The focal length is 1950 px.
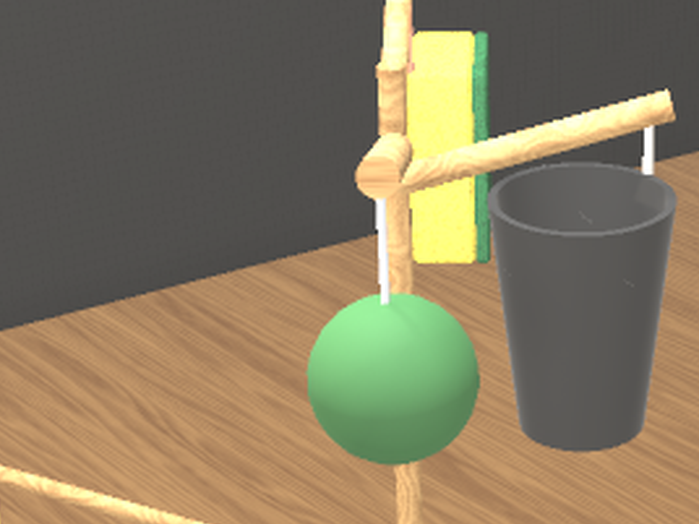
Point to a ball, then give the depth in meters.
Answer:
[392, 379], 0.619 meters

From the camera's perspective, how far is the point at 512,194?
701 millimetres

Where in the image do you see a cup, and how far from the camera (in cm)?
(582, 295), 66.3 cm

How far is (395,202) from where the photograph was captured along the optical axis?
2.314ft

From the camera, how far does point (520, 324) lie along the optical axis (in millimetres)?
683

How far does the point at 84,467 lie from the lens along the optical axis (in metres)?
2.811
